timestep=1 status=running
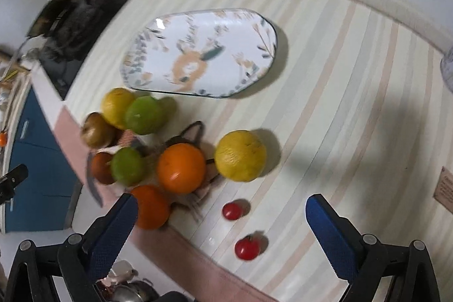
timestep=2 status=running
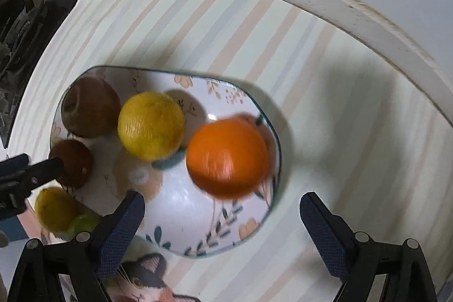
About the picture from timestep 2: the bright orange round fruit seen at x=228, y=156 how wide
about 2.4 inches
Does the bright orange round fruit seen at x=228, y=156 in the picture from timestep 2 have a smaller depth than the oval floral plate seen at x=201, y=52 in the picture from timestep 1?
yes
